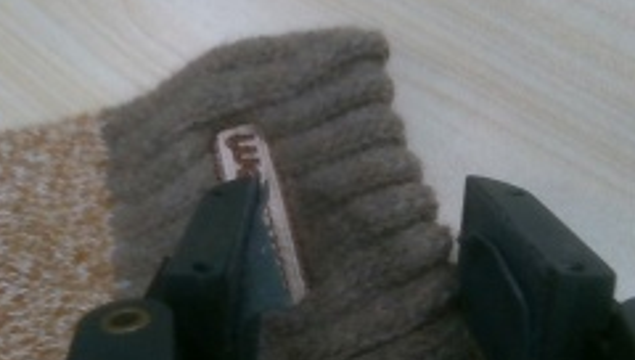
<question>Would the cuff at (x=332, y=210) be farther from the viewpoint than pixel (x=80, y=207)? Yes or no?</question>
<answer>No</answer>
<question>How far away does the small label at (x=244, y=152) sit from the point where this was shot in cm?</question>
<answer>11.2 centimeters</answer>
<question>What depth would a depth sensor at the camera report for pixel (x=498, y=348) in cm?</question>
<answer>8.3 centimeters</answer>
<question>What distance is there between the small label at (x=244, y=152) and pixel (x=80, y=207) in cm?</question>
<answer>5.4 centimeters</answer>
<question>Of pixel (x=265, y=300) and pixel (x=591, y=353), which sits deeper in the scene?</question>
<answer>Pixel (x=265, y=300)</answer>
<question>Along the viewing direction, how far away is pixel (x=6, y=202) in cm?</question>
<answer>14.3 centimeters</answer>
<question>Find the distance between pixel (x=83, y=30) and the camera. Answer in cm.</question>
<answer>15.2 centimeters</answer>
